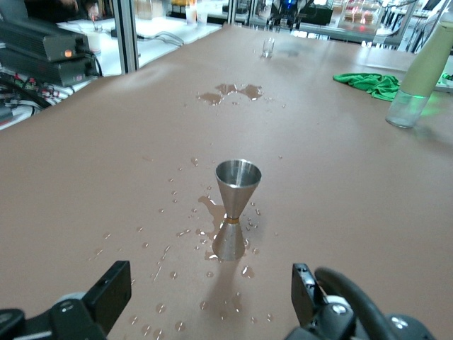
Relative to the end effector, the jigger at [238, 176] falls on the right.
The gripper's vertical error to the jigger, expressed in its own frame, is 5 centimetres up.
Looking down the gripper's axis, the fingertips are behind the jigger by 13 centimetres.
